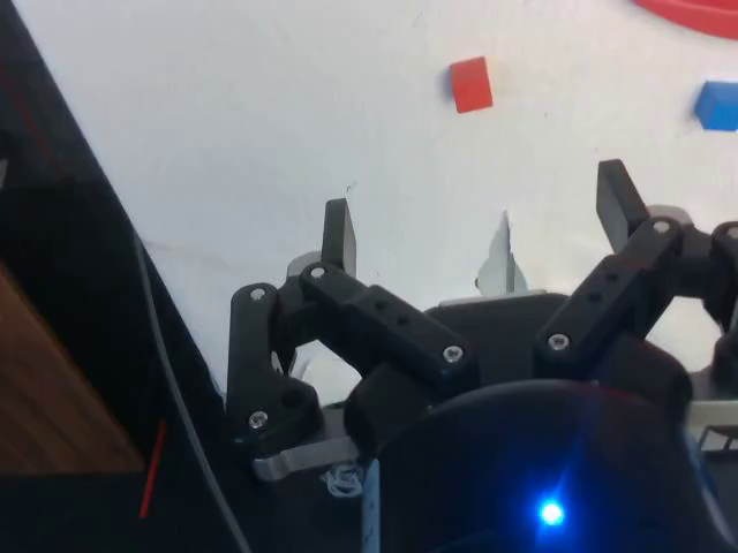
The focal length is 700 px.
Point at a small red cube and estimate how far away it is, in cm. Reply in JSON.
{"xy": [472, 84], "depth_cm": 55.6}
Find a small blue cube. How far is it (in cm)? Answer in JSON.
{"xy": [717, 106], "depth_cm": 57.1}
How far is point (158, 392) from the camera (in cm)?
128.7
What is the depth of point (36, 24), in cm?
55.6
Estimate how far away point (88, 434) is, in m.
1.070
